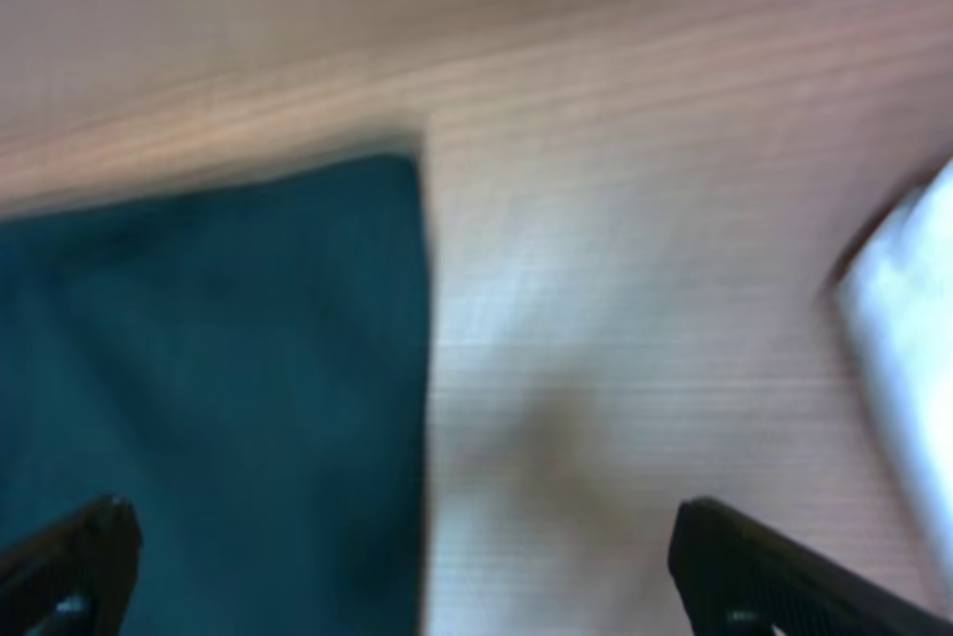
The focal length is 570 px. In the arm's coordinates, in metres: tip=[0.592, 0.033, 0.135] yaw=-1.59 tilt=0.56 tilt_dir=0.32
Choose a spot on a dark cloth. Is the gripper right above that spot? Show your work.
Dark cloth: at (156, 350)
Where the gripper would land: (476, 435)
Gap right in the image ≈ -0.146 m
Gap up in the image ≈ 0.034 m
Image right, in the arm's axes = (cos(yaw), sin(yaw)) = (cos(-1.59), sin(-1.59)) = (-0.019, -1.000)
Image up, in the arm's axes = (-sin(yaw), cos(yaw)) = (1.000, -0.019)
Move = gap right × image right + gap up × image up = -0.146 × (-0.019, -1.000) + 0.034 × (1.000, -0.019) = (0.037, 0.145) m
Target = tip + move = (0.592, 0.033) + (0.037, 0.145) = (0.629, 0.178) m
Distance to move = √(0.037² + 0.145²) = 0.150 m
Lined up (within 0.02 m)? 0.150 ≥ 0.02, so no
